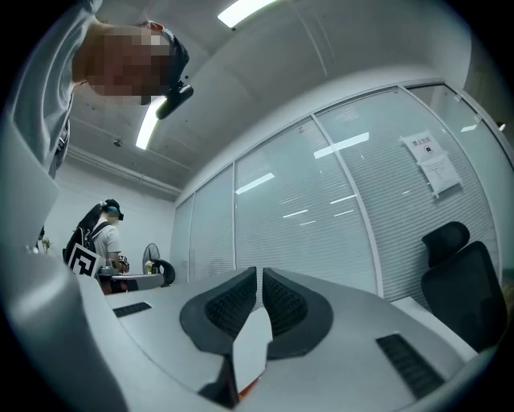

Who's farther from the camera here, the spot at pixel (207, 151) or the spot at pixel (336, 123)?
The spot at pixel (207, 151).
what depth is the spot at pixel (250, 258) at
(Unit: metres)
1.07 meters.
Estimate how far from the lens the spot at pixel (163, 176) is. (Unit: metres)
3.26 meters.
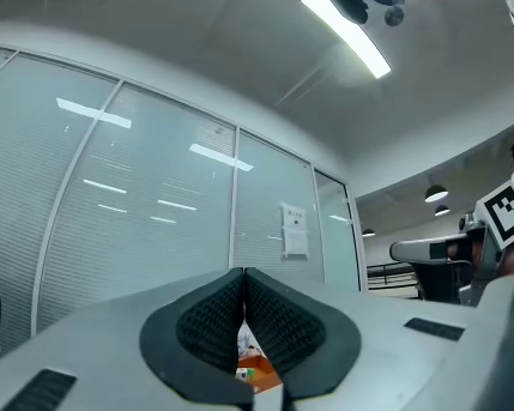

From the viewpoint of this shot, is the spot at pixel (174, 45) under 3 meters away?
Yep.
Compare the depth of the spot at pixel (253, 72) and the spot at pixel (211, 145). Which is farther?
The spot at pixel (253, 72).
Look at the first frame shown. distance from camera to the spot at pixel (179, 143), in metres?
2.64 meters.
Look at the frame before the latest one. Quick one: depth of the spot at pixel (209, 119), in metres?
2.25 meters.
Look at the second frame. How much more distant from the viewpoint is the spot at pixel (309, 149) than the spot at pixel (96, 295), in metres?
1.75 meters.
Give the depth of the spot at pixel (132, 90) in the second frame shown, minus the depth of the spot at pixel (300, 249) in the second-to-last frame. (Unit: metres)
0.30 meters.
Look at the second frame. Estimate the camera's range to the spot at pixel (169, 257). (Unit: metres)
1.06 meters.
